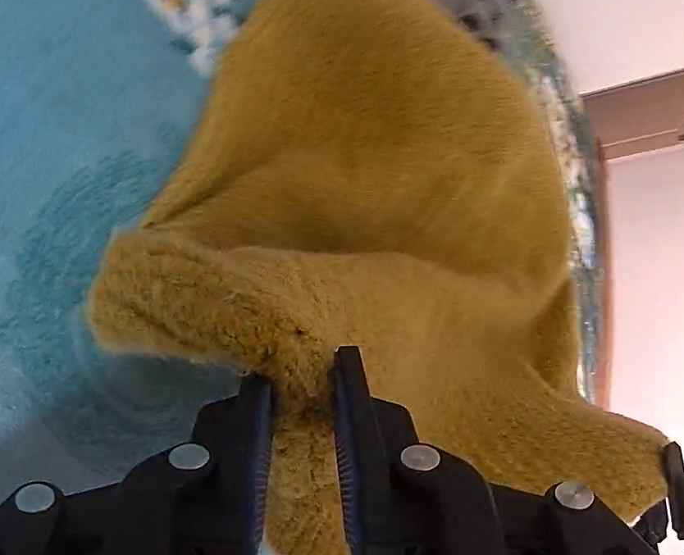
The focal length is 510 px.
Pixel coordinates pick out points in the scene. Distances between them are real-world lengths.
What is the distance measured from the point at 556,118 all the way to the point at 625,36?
80.2cm

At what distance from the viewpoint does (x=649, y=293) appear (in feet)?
7.46

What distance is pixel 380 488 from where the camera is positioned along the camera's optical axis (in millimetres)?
76

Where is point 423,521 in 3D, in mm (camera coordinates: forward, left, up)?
(71, -13, -38)

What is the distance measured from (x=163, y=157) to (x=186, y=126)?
0.03m

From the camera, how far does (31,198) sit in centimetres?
20.3

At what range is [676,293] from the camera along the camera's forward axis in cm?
216.8

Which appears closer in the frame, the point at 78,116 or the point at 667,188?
the point at 78,116

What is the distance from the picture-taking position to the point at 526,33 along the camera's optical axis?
1.04m

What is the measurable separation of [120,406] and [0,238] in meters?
0.10

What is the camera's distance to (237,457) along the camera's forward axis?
0.08 meters

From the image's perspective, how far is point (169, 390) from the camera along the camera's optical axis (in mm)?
249

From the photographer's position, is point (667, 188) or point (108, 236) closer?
point (108, 236)

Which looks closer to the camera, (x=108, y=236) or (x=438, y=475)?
(x=438, y=475)

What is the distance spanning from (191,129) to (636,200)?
113.31 inches

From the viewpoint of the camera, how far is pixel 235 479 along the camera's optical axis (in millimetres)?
76

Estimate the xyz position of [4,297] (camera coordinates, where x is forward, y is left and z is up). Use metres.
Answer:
(0.188, 0.149, -0.013)

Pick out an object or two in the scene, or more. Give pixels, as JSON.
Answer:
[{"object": "mustard sweater", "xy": [368, 176]}]
